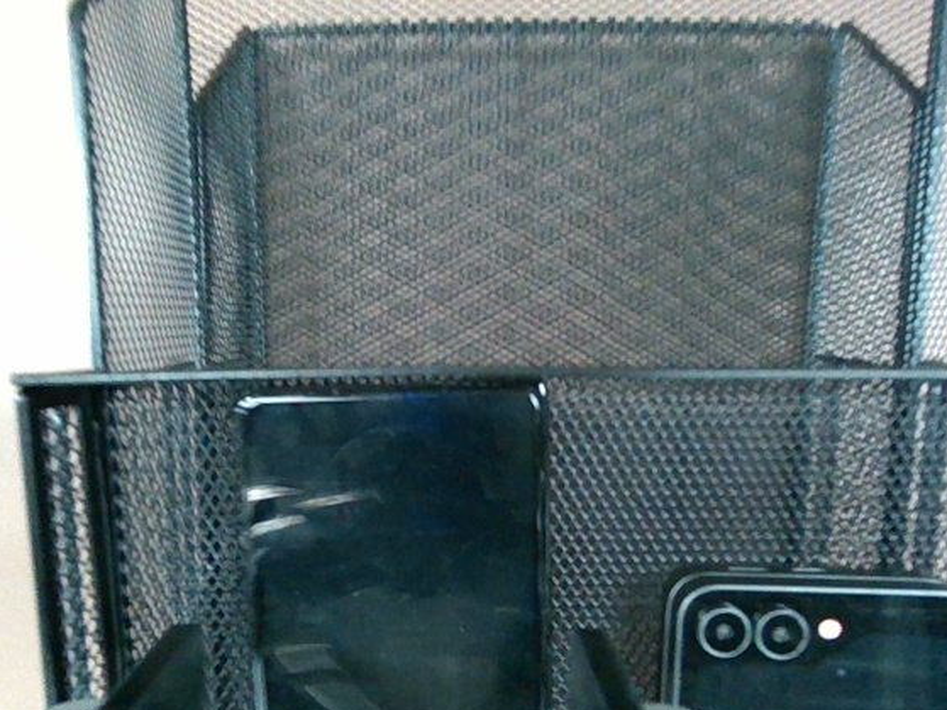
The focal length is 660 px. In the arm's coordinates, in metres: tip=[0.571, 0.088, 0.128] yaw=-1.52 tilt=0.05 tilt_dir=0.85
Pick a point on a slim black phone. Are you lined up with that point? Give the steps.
Slim black phone: pixel (397, 585)
Going straight down, the gripper lands at: (393, 647)
Offset right in the picture ≈ 0.001 m
Offset up in the picture ≈ 0.017 m
Picture right, in the arm's axes = (cos(yaw), sin(yaw)) = (cos(-1.52), sin(-1.52)) = (0.051, -0.999)
Picture up, in the arm's axes = (-sin(yaw), cos(yaw)) = (0.999, 0.051)
Move = offset right × picture right + offset up × picture up = 0.001 × (0.051, -0.999) + 0.017 × (0.999, 0.051) = (0.017, 0.000) m
Target = tip + move = (0.571, 0.088) + (0.017, 0.000) = (0.588, 0.088) m
Distance to move = √(0.017² + 0.000²) = 0.017 m
Lined up (within 0.02 m)? 0.017 < 0.02, so yes
